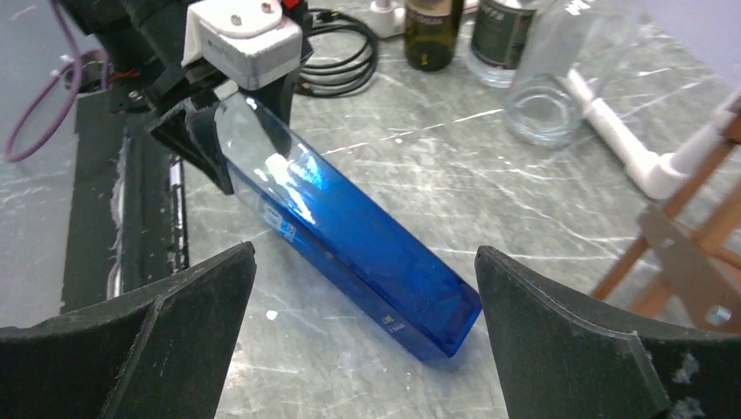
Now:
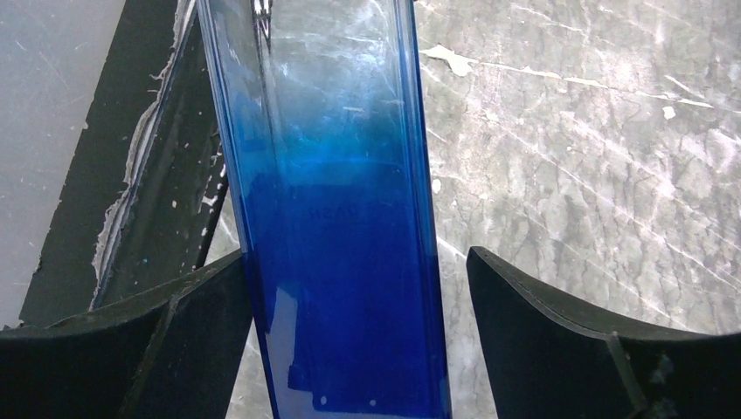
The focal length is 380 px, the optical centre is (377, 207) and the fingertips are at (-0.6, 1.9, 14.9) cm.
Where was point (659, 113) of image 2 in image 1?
[394, 142]
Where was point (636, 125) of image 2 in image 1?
[389, 151]
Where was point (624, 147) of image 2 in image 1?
[389, 161]
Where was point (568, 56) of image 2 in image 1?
[344, 139]
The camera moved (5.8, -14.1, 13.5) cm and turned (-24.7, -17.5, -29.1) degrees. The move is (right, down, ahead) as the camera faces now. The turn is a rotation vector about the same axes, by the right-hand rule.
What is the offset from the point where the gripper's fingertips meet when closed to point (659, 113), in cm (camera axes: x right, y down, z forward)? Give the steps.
Same point in image 1: (394, 142)
Lens distortion: small
With the camera's turn undone = (394, 142) rotated by (24.7, 17.5, 29.1) degrees = (616, -3)
Parallax in y = -3 - 113 = -116 px
Pixels from centre = -3 - 207 = -210 px
Depth = (focal length * move down - pixels from centre * move ahead) / parallax = (380 * (-14.1) - (-210) * 13.5) / (-116) = (-5358 - (-2835)) / (-116) = -2523 / (-116) = 21.8 cm
Right of the camera ≈ 16.4 cm
Down from the camera ≈ -5.5 cm
From the fingertips = (right, down, depth) - fingertips = (16.4, -5.5, 21.8) - (-0.6, 1.9, 14.9) = (17.0, -7.4, 6.9) cm
Between the fingers? no
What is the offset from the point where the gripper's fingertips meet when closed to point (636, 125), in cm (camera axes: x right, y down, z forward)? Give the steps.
Same point in image 1: (389, 151)
Lens distortion: small
With the camera's turn undone = (389, 151) rotated by (24.7, 17.5, 29.1) degrees = (602, 6)
Parallax in y = 6 - 125 = -119 px
Pixels from centre = 6 - 207 = -201 px
Depth = (focal length * move down - pixels from centre * move ahead) / parallax = (380 * (-14.1) - (-201) * 13.5) / (-119) = (-5358 - (-2713.5)) / (-119) = -2644.5 / (-119) = 22.2 cm
Right of the camera ≈ 15.3 cm
Down from the camera ≈ -4.9 cm
From the fingertips = (right, down, depth) - fingertips = (15.3, -4.9, 22.2) - (-0.6, 1.9, 14.9) = (15.9, -6.8, 7.3) cm
Between the fingers? no
